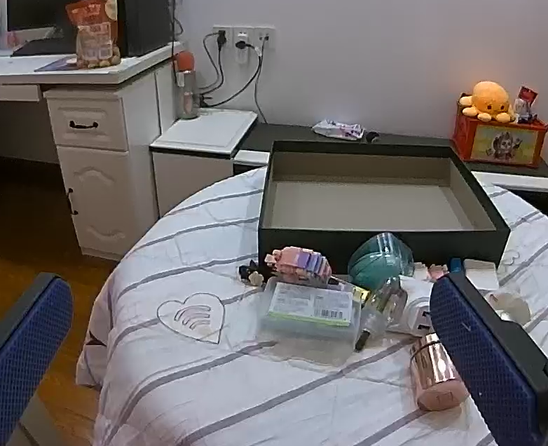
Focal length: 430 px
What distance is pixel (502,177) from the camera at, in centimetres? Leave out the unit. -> 133
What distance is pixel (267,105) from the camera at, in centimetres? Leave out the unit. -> 169
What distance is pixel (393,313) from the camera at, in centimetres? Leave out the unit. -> 38
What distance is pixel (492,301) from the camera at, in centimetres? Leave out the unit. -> 37
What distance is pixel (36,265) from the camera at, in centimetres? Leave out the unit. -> 151
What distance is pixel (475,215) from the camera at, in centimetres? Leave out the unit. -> 53
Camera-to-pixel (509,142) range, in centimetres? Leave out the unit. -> 137
